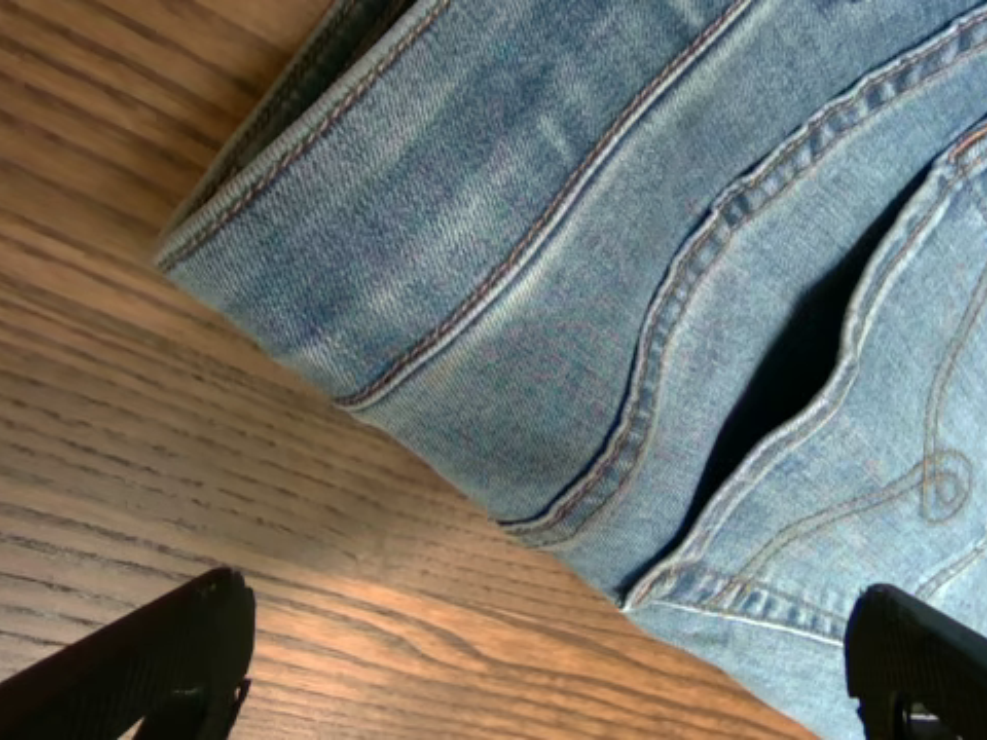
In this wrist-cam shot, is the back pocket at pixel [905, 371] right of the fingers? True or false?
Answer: true
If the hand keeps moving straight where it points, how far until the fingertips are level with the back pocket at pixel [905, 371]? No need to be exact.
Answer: 9 cm
